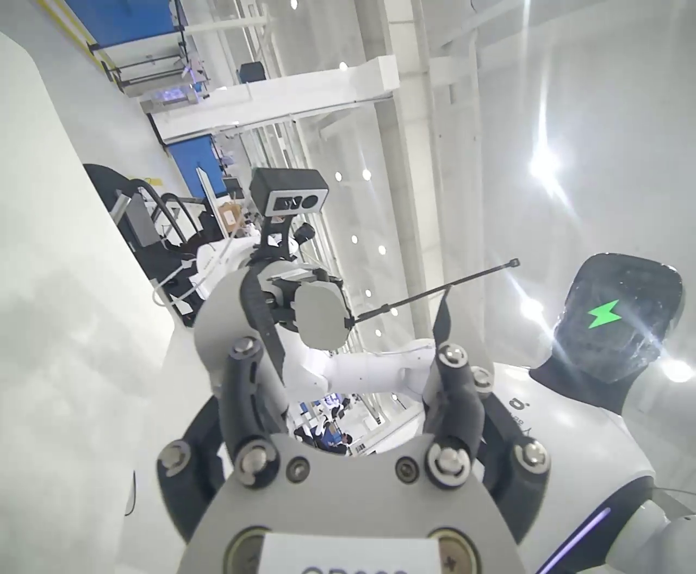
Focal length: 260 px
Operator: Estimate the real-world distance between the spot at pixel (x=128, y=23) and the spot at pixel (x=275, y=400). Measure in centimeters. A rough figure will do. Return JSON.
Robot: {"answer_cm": 434}
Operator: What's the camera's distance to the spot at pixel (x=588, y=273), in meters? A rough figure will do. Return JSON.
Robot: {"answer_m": 0.43}
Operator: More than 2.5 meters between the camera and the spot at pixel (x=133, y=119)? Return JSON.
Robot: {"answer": true}
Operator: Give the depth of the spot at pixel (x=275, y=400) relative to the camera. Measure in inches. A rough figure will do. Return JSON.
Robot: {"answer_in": 3}
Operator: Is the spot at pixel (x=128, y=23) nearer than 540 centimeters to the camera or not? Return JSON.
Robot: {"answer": true}
